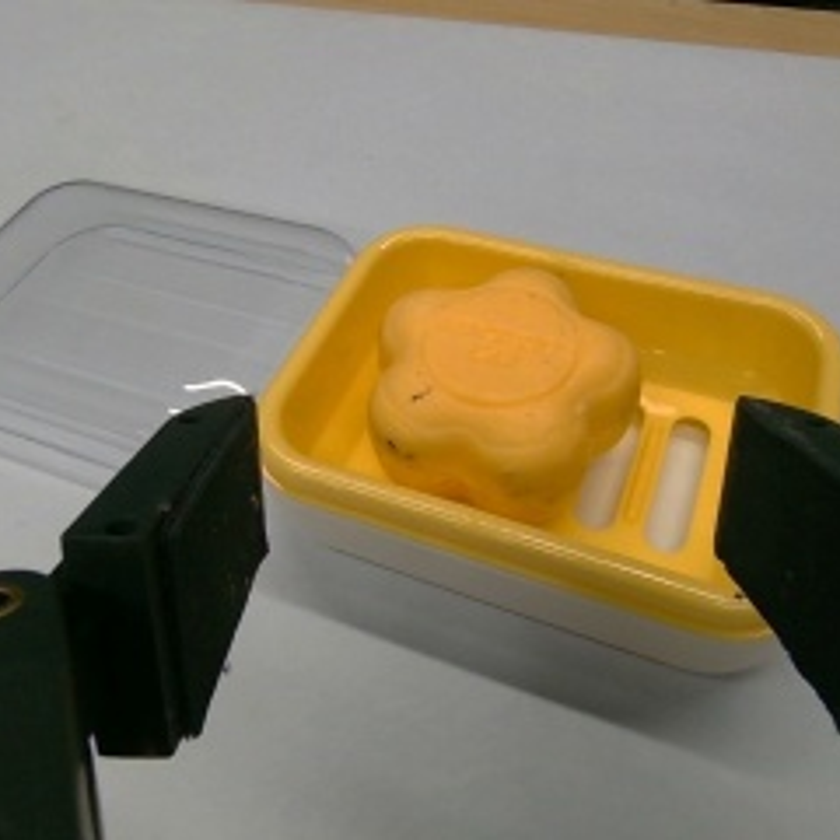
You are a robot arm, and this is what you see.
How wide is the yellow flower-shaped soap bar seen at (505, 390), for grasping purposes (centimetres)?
The yellow flower-shaped soap bar seen at (505, 390) is approximately 6.0 cm in width.
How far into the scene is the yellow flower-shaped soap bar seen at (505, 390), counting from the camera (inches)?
The yellow flower-shaped soap bar seen at (505, 390) lies at roughly 6.5 in from the camera.
